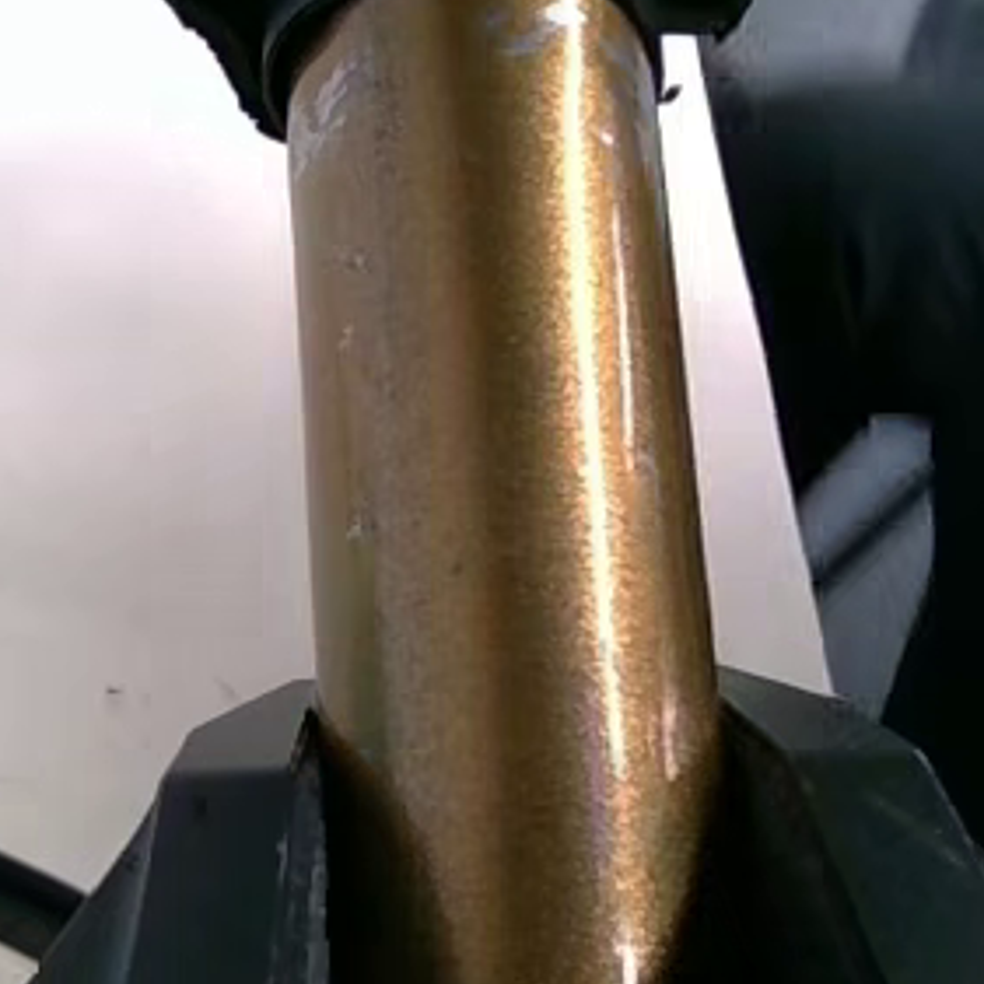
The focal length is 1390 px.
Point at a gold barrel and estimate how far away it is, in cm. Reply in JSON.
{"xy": [509, 583], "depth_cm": 7.5}
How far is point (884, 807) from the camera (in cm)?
7.0
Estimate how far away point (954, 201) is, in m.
0.838
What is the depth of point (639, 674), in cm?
7.6
